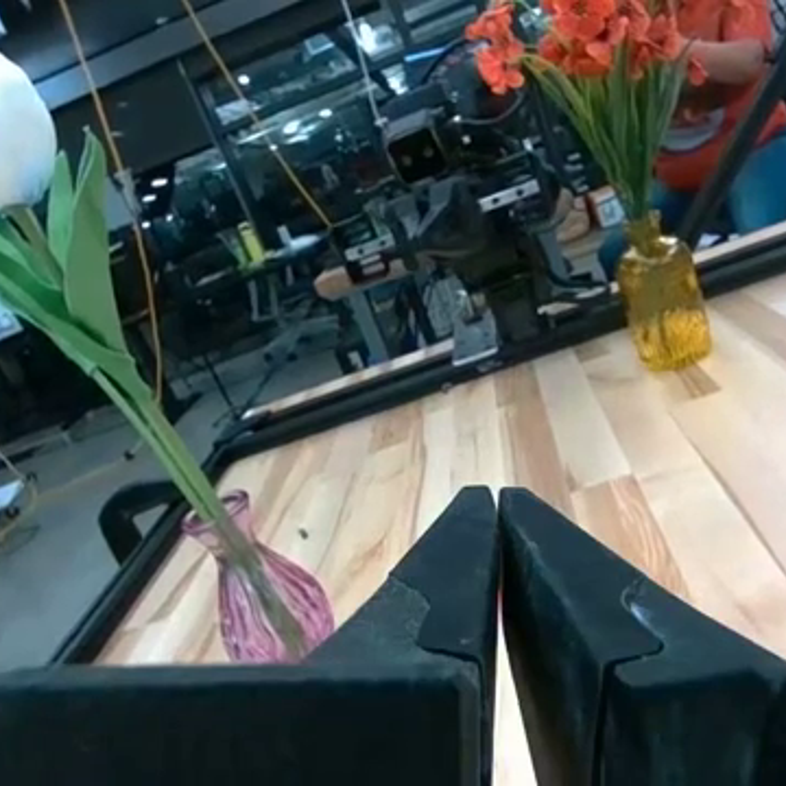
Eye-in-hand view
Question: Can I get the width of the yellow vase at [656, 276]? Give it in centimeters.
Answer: Roughly 6.0 cm

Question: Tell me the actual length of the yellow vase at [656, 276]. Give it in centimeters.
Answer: Roughly 12.9 cm

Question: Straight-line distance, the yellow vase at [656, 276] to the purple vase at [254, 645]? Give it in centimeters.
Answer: Roughly 41.5 cm

